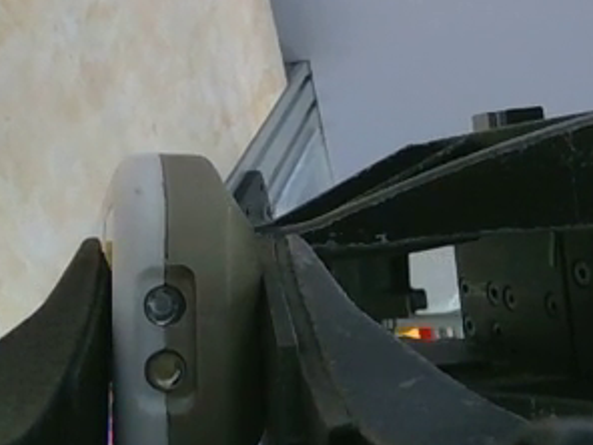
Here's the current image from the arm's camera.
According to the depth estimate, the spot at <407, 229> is nineteen centimetres from the camera.
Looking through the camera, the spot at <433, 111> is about eighty-eight centimetres away.
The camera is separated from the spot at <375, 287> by fifty-five centimetres.
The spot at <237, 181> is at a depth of sixty-eight centimetres.
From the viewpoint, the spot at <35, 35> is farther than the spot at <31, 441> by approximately thirty-five centimetres.
